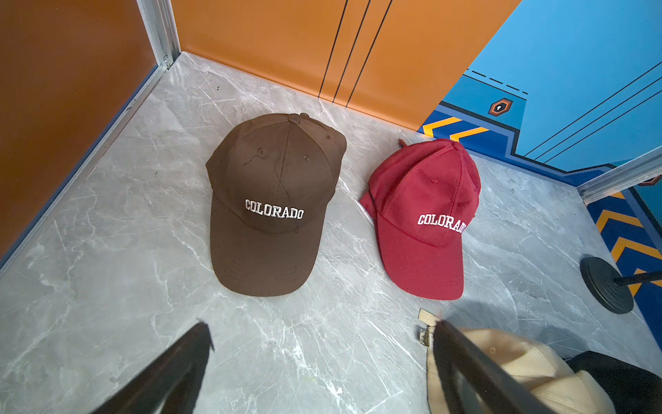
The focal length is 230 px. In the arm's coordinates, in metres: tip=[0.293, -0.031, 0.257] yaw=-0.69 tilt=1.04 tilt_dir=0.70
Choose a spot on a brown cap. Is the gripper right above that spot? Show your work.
Brown cap: at (274, 163)
Where the gripper would land: (267, 347)
Error right in the picture ~ -0.025 m, after correcting for the viewing angle (in raw pixels, the point is right of the landing spot)
Error up in the picture ~ 0.174 m
Picture right, in the arm's axes = (cos(yaw), sin(yaw)) = (cos(-0.69), sin(-0.69)) = (0.771, -0.637)
Picture up, in the arm's axes = (-sin(yaw), cos(yaw)) = (0.637, 0.771)
Move = error right * picture right + error up * picture up = -0.025 * (0.771, -0.637) + 0.174 * (0.637, 0.771) = (0.092, 0.150) m
New position = tip + move = (0.293, -0.031) + (0.092, 0.150) = (0.385, 0.119) m
Length of the move = sqrt(0.092**2 + 0.150**2) = 0.176 m
Lined up (within 0.02 m)? 0.176 >= 0.02, so no
